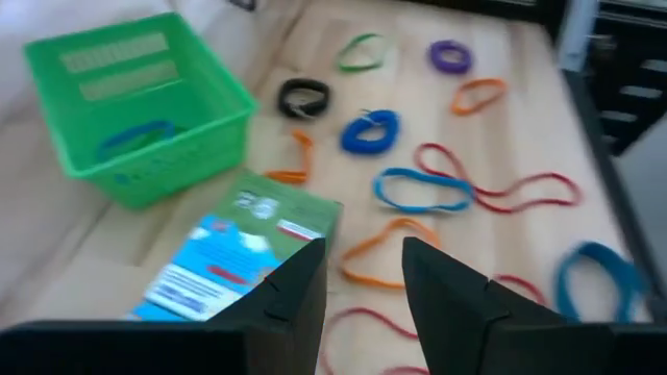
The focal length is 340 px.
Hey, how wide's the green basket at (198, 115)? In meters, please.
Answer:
0.110 metres
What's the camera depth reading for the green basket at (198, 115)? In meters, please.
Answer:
0.287 metres
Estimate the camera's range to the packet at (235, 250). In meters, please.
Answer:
0.185 metres
